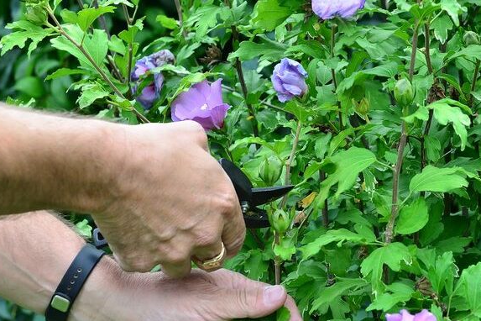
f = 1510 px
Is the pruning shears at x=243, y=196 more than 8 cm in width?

no

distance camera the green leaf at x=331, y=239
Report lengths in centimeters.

125.4 cm

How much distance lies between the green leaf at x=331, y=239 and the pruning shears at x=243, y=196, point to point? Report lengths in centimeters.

9.9 cm

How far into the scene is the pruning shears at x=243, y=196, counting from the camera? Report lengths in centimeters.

130.4 cm

